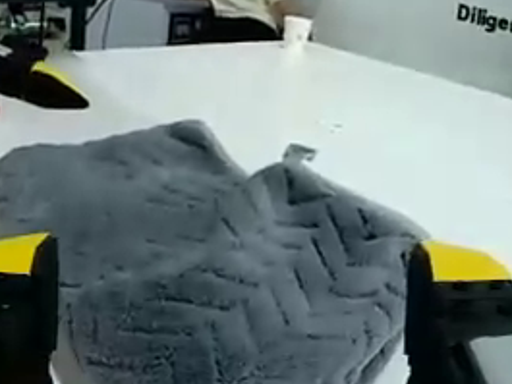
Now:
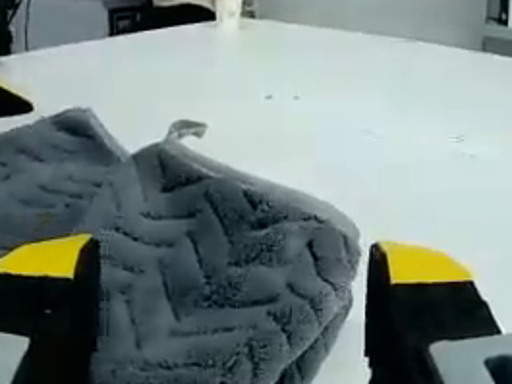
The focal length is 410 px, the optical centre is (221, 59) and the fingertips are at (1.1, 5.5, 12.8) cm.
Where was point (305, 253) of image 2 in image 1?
[399, 261]
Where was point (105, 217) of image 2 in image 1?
[246, 220]
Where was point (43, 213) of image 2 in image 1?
[169, 211]
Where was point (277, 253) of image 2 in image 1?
[380, 260]
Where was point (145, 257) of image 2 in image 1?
[279, 256]
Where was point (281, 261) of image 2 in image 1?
[382, 266]
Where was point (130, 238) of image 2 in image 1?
[267, 239]
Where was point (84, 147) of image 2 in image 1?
[193, 155]
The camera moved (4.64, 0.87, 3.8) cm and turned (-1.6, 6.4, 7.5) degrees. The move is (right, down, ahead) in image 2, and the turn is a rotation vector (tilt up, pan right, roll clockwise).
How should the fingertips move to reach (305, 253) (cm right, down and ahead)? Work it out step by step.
Same point in image 1: (399, 261)
Lens distortion: too large to triangulate
Estimated depth ~ 13.8 cm
Right of the camera ~ 3.1 cm
Down from the camera ~ 7.2 cm
From the fingertips = (right, down, depth) - fingertips = (3.1, 7.2, 13.8) - (1.1, 5.5, 12.8) = (2.0, 1.7, 1.0) cm
Between the fingers? maybe
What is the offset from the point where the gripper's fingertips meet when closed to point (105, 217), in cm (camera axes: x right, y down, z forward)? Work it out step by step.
Same point in image 1: (246, 220)
Lens distortion: too large to triangulate
Estimated depth ~ 14.8 cm
Right of the camera ~ -4.6 cm
Down from the camera ~ 6.2 cm
From the fingertips = (right, down, depth) - fingertips = (-4.6, 6.2, 14.8) - (1.1, 5.5, 12.8) = (-5.7, 0.7, 2.0) cm
Between the fingers? no
